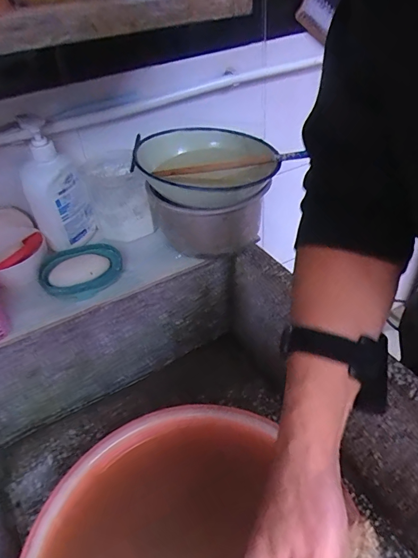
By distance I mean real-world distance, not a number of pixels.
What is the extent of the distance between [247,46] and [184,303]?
0.428m

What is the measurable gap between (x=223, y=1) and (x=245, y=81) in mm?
279

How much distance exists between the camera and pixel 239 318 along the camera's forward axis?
693 millimetres

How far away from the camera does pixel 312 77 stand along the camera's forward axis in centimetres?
76.2

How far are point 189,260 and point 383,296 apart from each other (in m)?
0.319

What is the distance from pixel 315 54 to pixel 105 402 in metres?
0.721

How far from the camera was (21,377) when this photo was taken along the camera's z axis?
56.8 centimetres

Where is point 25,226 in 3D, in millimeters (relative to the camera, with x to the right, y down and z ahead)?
(-264, -76, 582)

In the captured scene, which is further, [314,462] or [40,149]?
[40,149]

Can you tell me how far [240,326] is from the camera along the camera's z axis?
699 millimetres

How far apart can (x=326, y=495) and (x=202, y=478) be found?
0.324 m

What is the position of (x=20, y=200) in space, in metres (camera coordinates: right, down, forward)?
(-0.274, -0.113, 0.587)

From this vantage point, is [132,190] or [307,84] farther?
[307,84]

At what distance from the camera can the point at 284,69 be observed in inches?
28.57

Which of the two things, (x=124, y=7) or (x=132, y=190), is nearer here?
(x=124, y=7)

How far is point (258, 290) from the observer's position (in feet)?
1.978

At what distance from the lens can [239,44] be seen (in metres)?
0.645

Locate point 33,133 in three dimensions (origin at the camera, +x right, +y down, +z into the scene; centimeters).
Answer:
(-22.2, -18.3, 51.1)

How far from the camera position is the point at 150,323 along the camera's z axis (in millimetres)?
640

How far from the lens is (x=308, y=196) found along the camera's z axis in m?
0.358

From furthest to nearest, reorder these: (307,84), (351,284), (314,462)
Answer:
(307,84) > (351,284) > (314,462)

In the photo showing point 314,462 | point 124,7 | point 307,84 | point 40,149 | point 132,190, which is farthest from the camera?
point 307,84

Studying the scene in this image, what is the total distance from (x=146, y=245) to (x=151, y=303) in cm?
8.8
